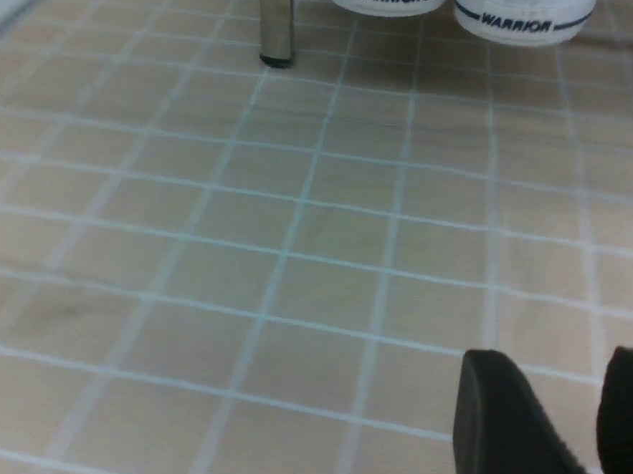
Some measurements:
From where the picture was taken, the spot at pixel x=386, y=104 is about 40 centimeters away.
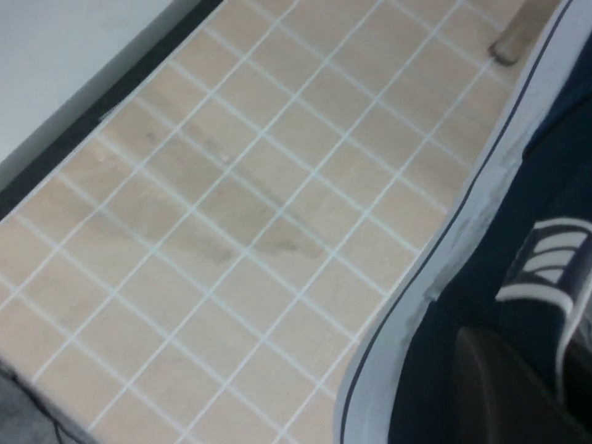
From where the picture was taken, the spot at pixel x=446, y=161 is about 42 centimeters away.
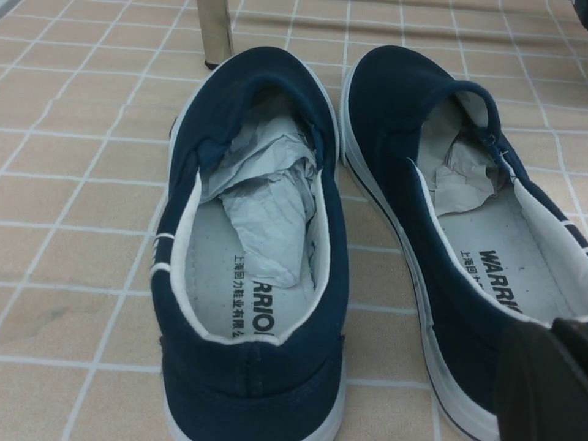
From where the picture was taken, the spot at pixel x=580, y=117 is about 38 centimeters away.
